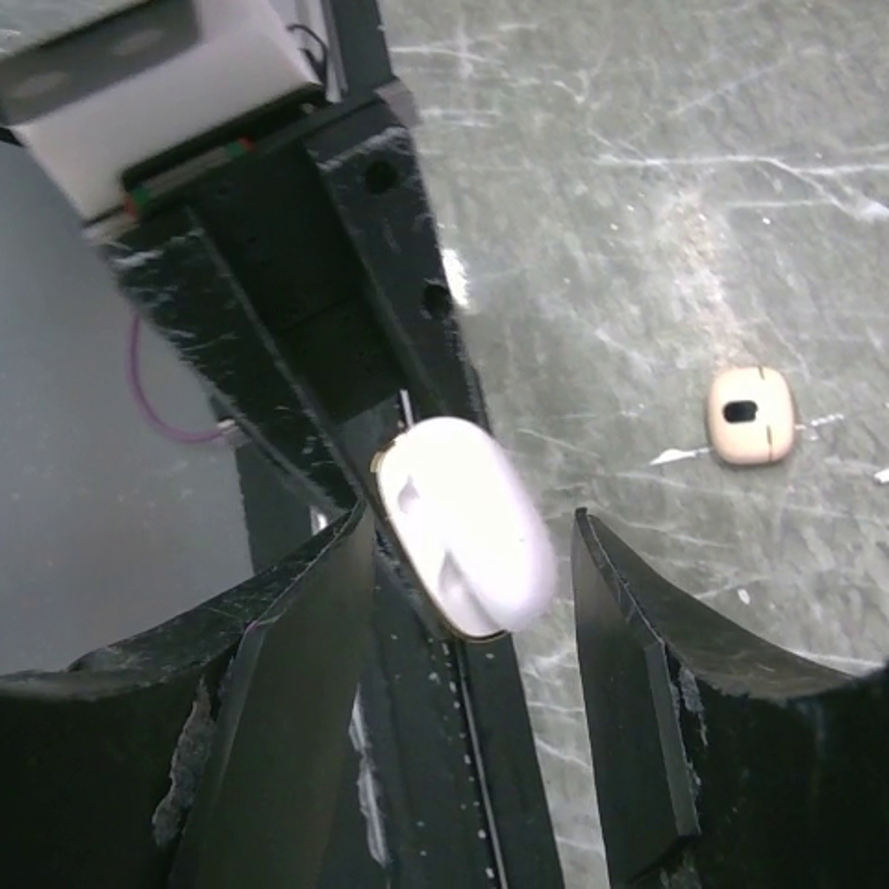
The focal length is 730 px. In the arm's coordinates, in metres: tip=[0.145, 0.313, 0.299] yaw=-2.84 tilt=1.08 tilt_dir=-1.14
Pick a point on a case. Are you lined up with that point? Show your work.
Case: at (463, 526)
Going straight down, the gripper lands at: (495, 537)
Gap right in the image ~ -0.008 m
Gap up in the image ~ 0.002 m
Image right, in the arm's axes = (cos(yaw), sin(yaw)) = (cos(-2.84), sin(-2.84)) = (-0.955, -0.297)
Image up, in the arm's axes = (-sin(yaw), cos(yaw)) = (0.297, -0.955)
Move = gap right * image right + gap up * image up = -0.008 * (-0.955, -0.297) + 0.002 * (0.297, -0.955) = (0.008, 0.000) m
Target = tip + move = (0.145, 0.313) + (0.008, 0.000) = (0.153, 0.313) m
Distance to move = sqrt(0.008**2 + 0.000**2) = 0.008 m
Lined up (within 0.02 m)? 0.008 < 0.02, so yes
